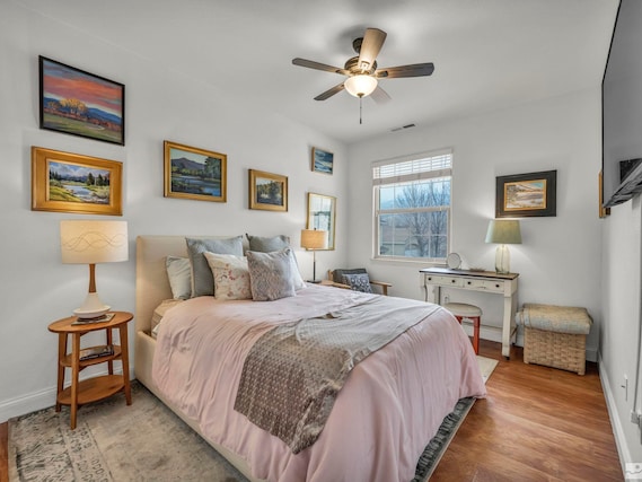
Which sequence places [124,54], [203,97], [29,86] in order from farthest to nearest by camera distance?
[203,97] → [124,54] → [29,86]

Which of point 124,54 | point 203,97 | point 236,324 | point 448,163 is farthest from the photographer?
point 448,163

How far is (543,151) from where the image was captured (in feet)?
10.4

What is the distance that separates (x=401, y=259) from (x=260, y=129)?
8.56ft

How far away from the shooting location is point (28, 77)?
2127mm

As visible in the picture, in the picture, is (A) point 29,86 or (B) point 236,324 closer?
(B) point 236,324

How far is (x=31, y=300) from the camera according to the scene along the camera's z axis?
7.07 ft

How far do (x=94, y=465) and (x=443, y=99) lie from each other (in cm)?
408

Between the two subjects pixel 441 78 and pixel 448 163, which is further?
pixel 448 163

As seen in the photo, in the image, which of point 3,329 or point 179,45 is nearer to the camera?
point 3,329

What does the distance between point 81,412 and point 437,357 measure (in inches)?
96.0

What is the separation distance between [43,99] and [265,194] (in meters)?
1.99

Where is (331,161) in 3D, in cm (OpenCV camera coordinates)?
(17, -121, 454)

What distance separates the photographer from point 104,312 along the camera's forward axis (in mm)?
2114

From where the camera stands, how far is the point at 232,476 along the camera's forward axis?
1.56 m

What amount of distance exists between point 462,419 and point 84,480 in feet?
7.28

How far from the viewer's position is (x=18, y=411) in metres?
2.10

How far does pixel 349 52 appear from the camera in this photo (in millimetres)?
2410

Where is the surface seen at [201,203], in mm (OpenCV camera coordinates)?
(-1205, -378, 3072)

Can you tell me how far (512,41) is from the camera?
2213 mm

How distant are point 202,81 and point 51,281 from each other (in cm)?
218

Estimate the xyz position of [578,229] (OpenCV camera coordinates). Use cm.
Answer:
(267, -12, 296)

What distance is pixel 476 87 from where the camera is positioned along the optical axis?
9.60 ft
